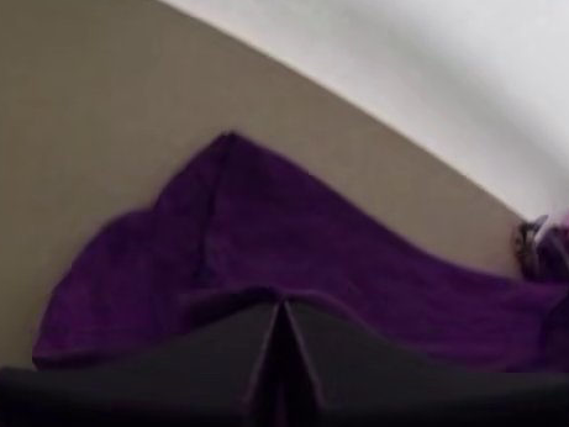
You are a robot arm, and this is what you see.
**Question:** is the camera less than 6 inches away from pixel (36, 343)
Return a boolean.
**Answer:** false

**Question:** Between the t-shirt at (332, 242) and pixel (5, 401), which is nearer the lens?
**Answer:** pixel (5, 401)

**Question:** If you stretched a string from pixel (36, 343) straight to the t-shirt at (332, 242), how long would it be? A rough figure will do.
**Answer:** 11 inches

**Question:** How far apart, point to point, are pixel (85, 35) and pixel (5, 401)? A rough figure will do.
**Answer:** 17 inches

